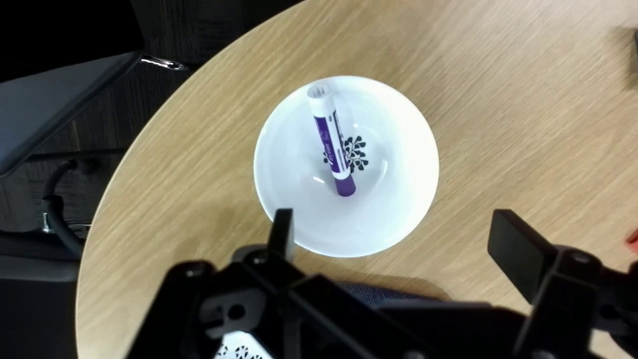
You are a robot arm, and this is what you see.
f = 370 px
**What is the distance between the camera and the white bowl seen at (413, 159) (m)?**
0.304 m.

**what depth is the spot at (481, 162) at
Report lengths in m.**
0.347 m.

**Determine the distance from the white bowl seen at (413, 159) to the marker seen at (333, 144). Report lengths in m.**
0.069 m.

**Tell me how far into the scene the marker seen at (333, 144) sits, measured from the camera. Report lengths in m.**
0.292 m.

